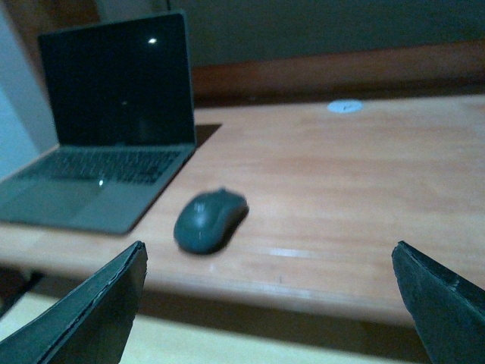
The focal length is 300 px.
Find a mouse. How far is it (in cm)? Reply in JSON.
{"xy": [206, 225], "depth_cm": 29.4}
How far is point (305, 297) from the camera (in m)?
0.247
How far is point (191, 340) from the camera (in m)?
0.309
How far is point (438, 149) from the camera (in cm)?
41.1
